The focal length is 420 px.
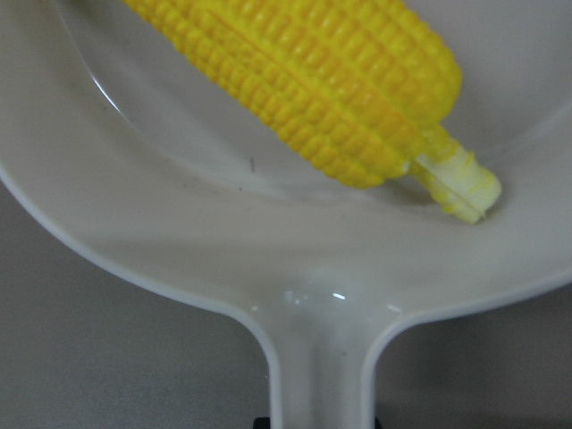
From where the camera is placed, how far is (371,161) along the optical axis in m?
0.13

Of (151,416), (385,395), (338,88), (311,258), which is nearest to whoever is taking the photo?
(338,88)

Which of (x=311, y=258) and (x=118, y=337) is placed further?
(x=118, y=337)

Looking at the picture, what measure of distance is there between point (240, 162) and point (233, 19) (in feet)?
0.17

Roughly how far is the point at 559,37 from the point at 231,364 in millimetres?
182

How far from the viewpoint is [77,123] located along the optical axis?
0.15 metres

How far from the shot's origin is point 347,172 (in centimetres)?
13.5

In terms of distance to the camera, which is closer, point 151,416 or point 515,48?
point 515,48

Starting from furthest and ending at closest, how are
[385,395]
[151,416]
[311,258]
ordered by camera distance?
[151,416] > [385,395] > [311,258]

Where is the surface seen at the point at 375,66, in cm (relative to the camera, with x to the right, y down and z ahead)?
(2.6, -4.4, 12.3)

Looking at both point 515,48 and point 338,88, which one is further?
point 515,48

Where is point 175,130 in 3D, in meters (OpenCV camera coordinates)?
(-0.042, -0.033, 0.159)

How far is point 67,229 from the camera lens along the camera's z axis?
0.12 metres

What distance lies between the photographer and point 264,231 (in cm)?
14.8

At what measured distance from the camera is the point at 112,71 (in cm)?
15.7

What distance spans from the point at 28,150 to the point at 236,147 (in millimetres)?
68

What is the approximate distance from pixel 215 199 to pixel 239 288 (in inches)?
1.50

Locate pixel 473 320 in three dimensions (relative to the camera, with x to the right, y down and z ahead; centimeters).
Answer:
(7.6, 4.2, 16.9)

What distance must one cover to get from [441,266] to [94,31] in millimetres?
148

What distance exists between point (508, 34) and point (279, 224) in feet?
0.34

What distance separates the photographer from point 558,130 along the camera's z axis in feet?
0.47

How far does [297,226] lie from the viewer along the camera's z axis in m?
0.15

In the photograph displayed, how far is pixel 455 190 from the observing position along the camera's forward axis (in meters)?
0.13
